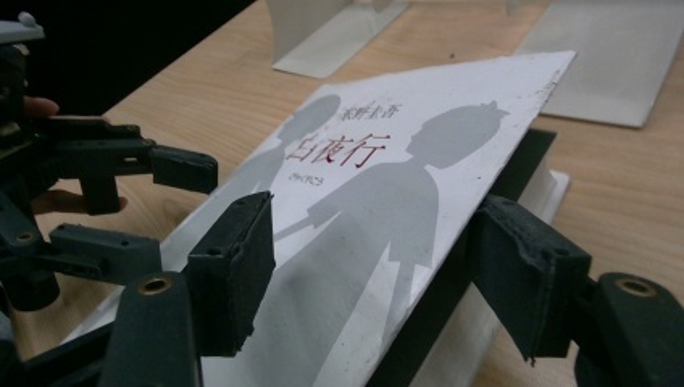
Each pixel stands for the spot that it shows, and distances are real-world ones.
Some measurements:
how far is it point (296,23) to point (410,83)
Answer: approximately 248mm
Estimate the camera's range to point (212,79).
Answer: approximately 408mm
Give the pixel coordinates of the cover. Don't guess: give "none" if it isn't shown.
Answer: (379,186)
